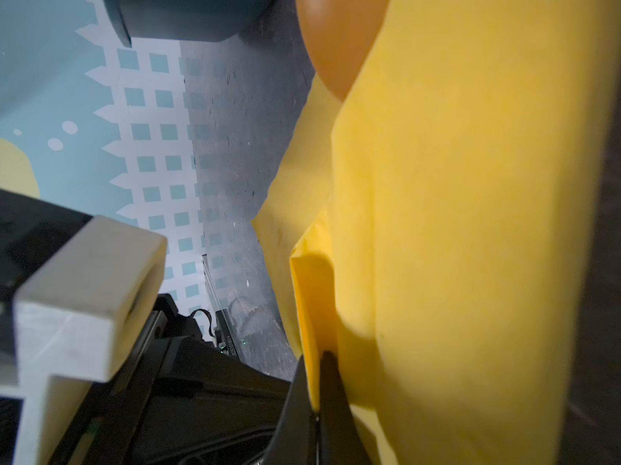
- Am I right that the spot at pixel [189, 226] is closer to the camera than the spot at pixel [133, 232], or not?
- no
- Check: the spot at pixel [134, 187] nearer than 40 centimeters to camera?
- no
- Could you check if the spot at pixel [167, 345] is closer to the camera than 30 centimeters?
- yes
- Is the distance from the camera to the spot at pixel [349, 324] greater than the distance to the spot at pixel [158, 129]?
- no
